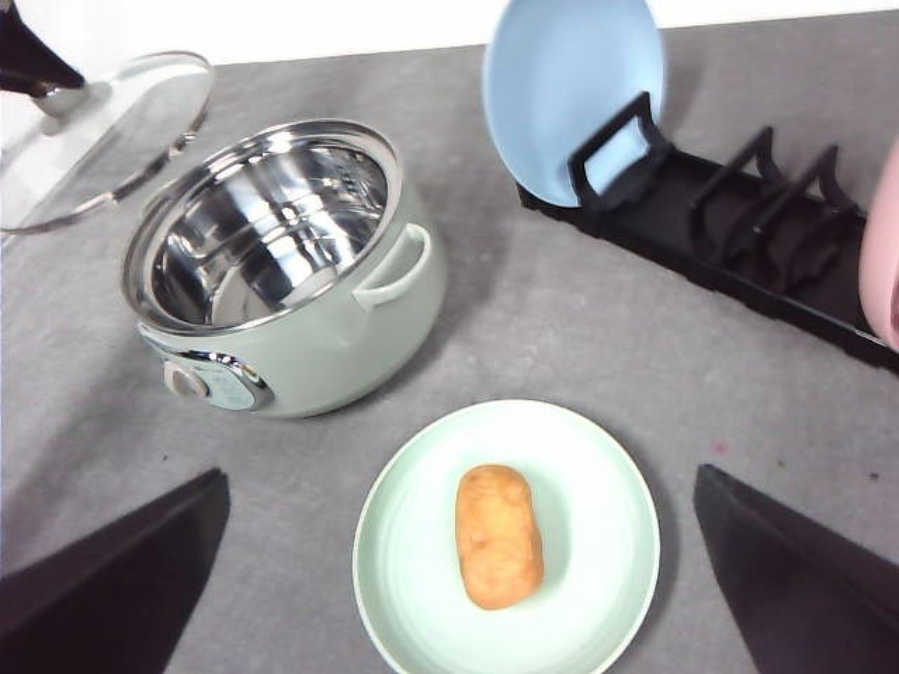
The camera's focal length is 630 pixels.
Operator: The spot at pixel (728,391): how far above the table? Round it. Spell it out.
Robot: zero centimetres
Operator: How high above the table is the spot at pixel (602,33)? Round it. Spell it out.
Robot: eleven centimetres
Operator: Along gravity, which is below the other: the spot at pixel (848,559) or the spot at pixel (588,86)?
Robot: the spot at pixel (588,86)
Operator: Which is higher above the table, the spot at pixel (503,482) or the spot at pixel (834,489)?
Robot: the spot at pixel (503,482)
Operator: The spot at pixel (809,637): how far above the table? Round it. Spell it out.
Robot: thirty-two centimetres
